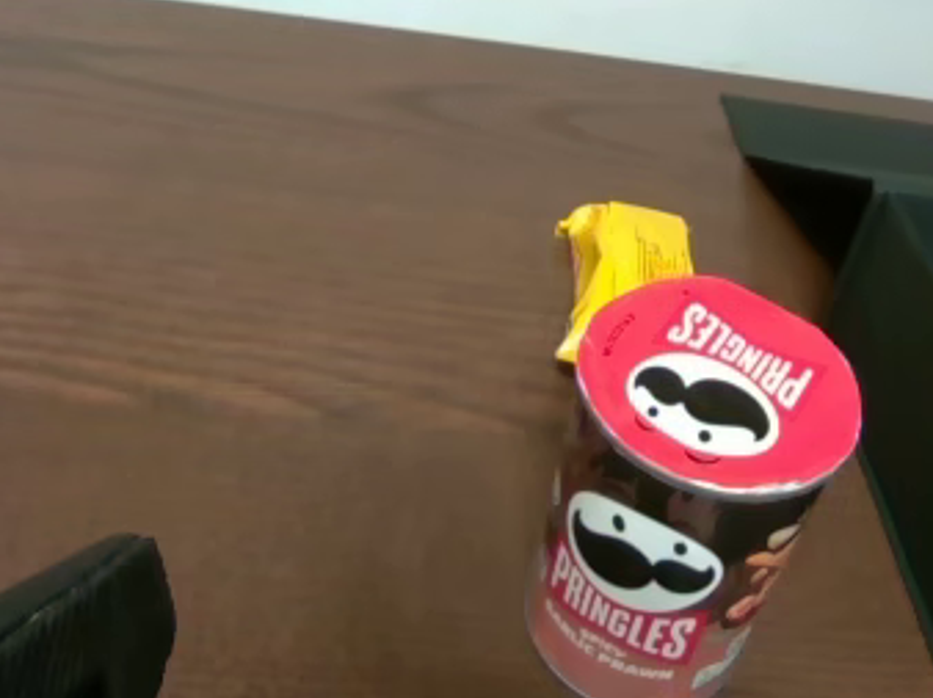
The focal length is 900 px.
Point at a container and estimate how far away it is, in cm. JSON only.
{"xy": [719, 406], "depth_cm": 21.1}
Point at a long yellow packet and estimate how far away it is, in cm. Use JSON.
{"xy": [627, 238], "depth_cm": 38.3}
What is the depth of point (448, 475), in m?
0.307
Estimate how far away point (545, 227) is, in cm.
43.8
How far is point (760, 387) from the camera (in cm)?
21.7
